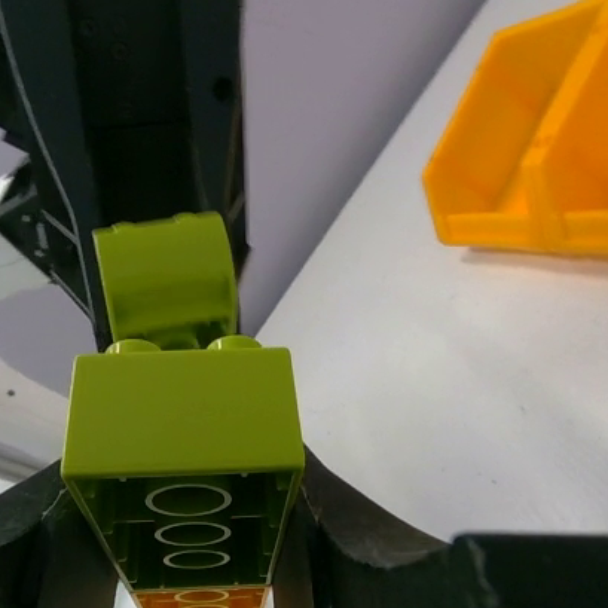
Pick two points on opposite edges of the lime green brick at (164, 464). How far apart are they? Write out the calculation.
Actual span ≈ 3.3 cm
Edges: (62, 469), (301, 458)
Apparent span = √((301 - 62)² + (469 - 458)²) = 239 px
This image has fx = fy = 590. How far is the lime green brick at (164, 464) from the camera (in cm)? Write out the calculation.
Depth = focal length · actual span / apparent span = 590 · 3.3 / 239 = 8.1 cm
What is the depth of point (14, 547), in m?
0.07
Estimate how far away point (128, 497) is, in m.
0.11
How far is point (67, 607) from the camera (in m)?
0.08
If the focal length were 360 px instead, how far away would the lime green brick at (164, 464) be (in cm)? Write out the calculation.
Depth = focal length · actual span / apparent span = 360 · 3.3 / 239 = 5.0 cm
